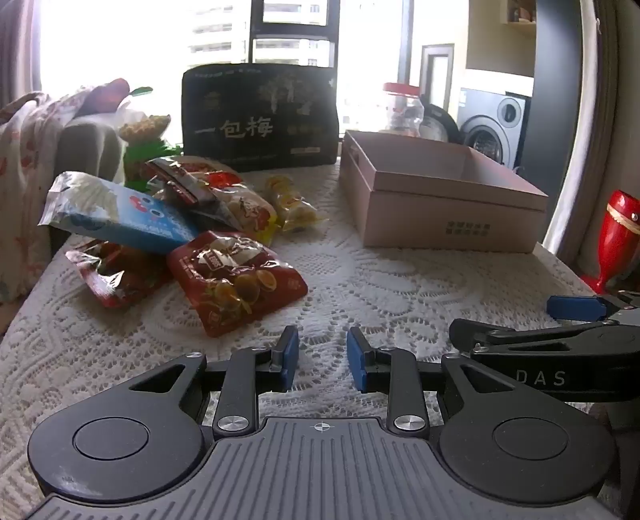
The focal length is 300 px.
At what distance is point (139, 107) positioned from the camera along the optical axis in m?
0.308

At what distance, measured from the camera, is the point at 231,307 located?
6.61 inches

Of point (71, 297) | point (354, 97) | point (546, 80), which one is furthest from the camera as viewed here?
point (354, 97)

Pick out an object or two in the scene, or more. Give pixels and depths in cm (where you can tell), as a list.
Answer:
- green candy toy [144, 147]: 32.9 cm
- lace-covered table [400, 288]
- yellow packet [296, 204]: 27.5 cm
- red packet [236, 280]: 18.0 cm
- large black snack bag [260, 116]: 38.1 cm

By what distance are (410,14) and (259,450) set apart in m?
2.952

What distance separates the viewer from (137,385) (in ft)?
0.222

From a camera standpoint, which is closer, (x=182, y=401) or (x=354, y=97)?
(x=182, y=401)

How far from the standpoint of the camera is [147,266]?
0.195 metres

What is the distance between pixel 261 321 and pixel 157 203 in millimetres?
147

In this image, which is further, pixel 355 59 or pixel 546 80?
pixel 355 59

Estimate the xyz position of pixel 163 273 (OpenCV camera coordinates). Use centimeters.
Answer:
(-11.5, 0.6, 19.9)

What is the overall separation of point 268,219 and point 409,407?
0.208m

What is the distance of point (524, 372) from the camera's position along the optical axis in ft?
0.305

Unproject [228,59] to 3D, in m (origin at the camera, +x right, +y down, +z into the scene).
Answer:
(-0.729, -1.623, 1.877)

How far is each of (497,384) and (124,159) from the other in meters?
0.452

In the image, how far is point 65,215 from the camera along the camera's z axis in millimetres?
128

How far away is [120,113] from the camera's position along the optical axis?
0.989ft

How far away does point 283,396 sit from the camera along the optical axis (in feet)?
0.443
